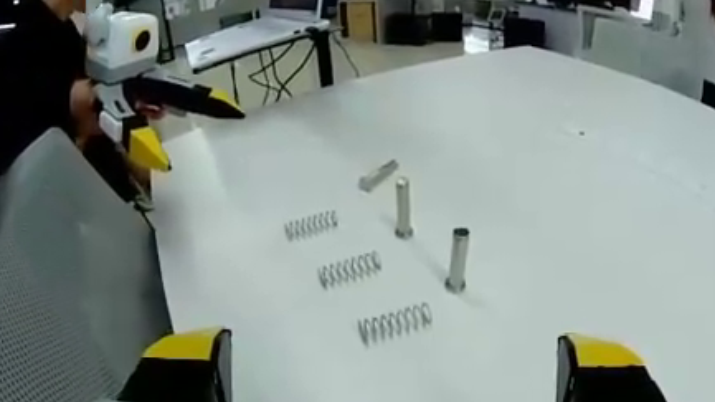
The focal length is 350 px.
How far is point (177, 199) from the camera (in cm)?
39.7
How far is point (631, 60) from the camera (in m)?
0.937
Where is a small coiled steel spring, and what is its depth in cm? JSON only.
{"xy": [316, 224], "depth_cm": 34.4}
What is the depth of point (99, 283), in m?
0.222
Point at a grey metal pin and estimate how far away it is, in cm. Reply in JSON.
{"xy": [459, 252], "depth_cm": 24.2}
